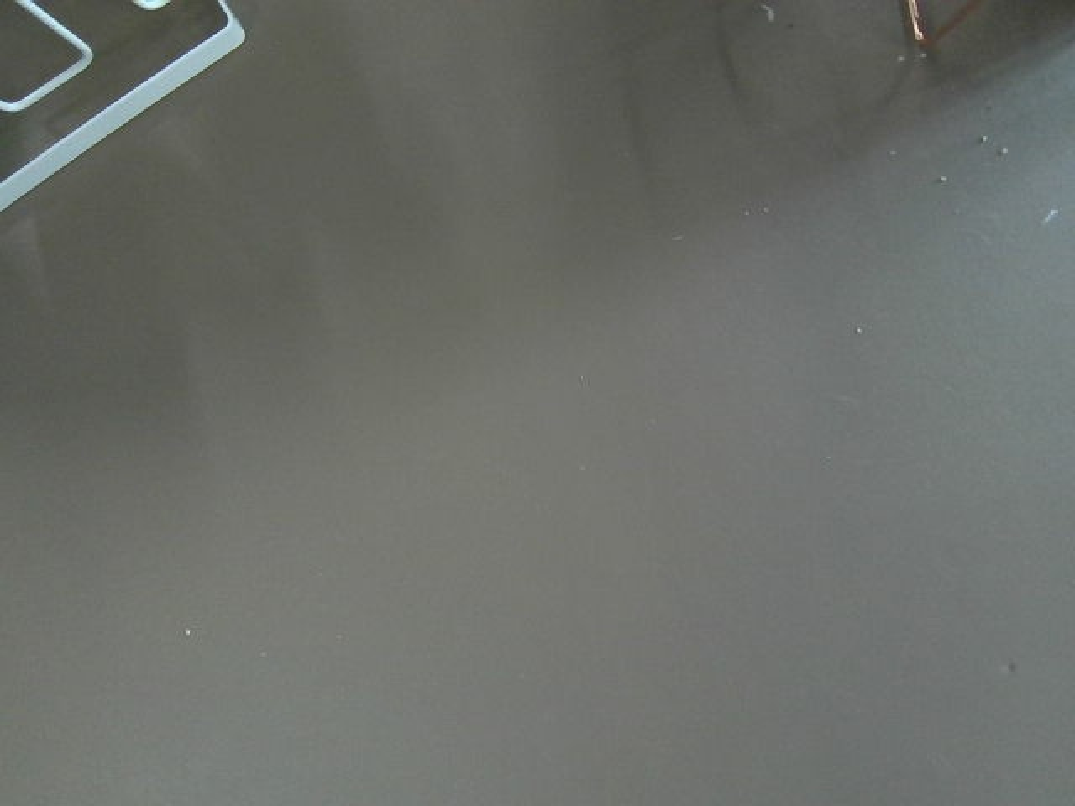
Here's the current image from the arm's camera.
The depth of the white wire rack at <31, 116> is 33.1 centimetres.
